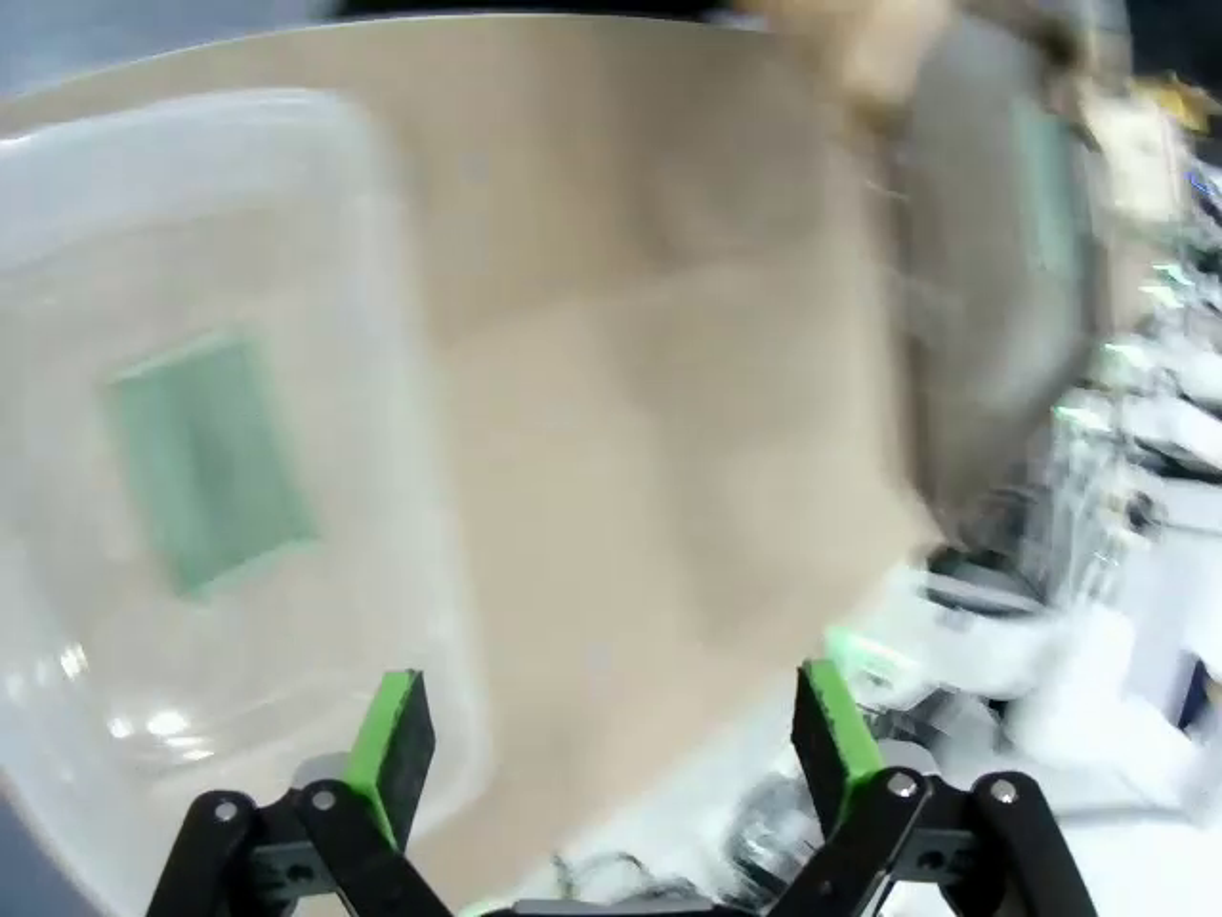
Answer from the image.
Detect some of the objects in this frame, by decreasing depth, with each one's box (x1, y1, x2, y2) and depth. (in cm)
- clear plastic container: [0, 90, 489, 915]; 30.8 cm
- green rectangular sponge: [107, 334, 315, 596]; 29.9 cm

